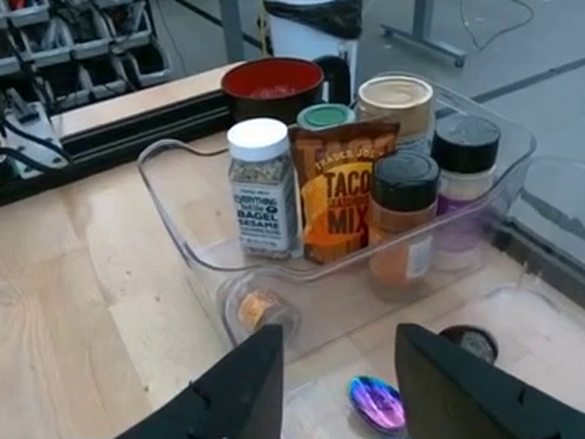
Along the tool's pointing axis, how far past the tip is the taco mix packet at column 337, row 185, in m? 0.262
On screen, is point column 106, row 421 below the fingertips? yep
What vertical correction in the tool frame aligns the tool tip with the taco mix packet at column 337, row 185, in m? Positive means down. 0.024
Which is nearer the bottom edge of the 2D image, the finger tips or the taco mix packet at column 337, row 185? the finger tips
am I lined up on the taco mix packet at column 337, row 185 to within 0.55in nope
